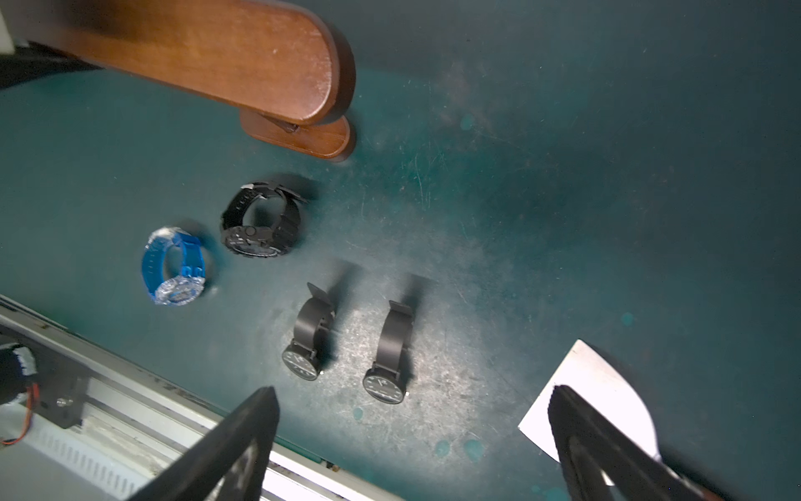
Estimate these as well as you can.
Which thirds line would the low brown wooden T-shaped stand at 263,58 have to cross the centre of the frame to reach: right or left? -> right
If you scanned the image starting at its right edge, which would you reach last, the blue watch at 173,291 or the black strap at 396,331? -> the blue watch
A mislabeled point sits on the black watch at 315,317 although it was supposed to mark the blue watch at 173,291. Is the mistake an offset to the right or left? -> right
